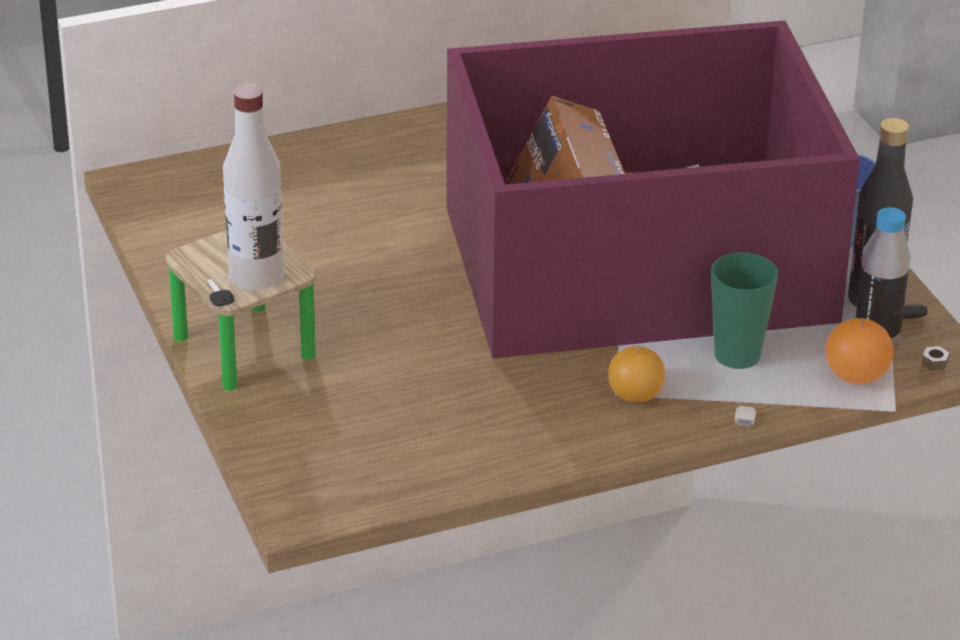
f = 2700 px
The nut at <935, 358> sits 9.7 ft from the camera.
The bottle at <253, 197> is at a depth of 9.3 ft.
In this image, the depth of the plug at <745, 416> is roughly 9.5 ft.
Out of the spot at pixel <729, 416> and the spot at pixel <810, 55>, closest to the camera is the spot at pixel <729, 416>.
The spot at pixel <83, 569> sits deeper in the scene than the spot at pixel <677, 239>, by 3.1 ft.
The spot at pixel <904, 178> appears at a camera distance of 9.7 ft.
The spot at pixel <544, 325> is at a depth of 9.7 ft.
